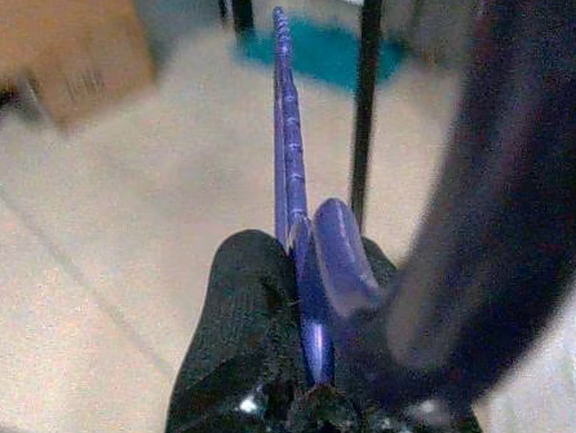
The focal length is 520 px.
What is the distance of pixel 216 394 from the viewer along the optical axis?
0.061m

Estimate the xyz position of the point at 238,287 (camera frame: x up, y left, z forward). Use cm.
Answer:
(-1.0, 0.7, 7.6)

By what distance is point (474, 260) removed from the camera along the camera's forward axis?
5.7cm

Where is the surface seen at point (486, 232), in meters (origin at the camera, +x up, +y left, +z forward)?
(-0.002, -0.021, 0.057)

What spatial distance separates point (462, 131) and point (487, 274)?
0.052ft

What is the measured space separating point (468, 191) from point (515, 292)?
0.012 m

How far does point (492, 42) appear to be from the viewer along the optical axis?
5.5cm

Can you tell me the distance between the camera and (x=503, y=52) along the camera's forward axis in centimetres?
5.4

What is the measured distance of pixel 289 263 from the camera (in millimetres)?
90

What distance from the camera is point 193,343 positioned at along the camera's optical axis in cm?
6.9

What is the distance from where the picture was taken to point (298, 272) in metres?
0.086

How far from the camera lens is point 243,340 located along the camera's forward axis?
67 mm

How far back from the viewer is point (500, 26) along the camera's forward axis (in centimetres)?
5.4

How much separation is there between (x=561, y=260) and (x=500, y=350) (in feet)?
0.037

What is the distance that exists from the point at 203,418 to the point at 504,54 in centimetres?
5.1

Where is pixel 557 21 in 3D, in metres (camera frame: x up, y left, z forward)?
(0.019, -0.026, 0.052)

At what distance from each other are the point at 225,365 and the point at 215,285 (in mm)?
19
